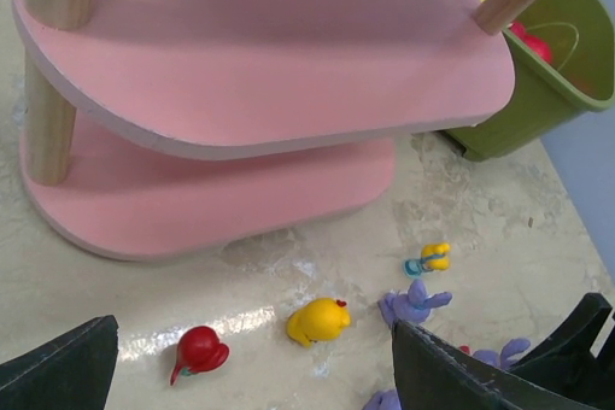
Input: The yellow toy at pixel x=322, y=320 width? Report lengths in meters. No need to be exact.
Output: 0.04 m
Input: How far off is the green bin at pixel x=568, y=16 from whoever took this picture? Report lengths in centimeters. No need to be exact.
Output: 68 cm
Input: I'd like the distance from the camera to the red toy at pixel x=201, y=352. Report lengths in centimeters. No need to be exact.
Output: 35 cm
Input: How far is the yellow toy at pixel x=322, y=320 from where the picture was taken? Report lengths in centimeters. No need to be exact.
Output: 40 cm
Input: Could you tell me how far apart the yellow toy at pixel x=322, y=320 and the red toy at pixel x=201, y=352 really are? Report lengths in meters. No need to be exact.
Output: 0.11 m
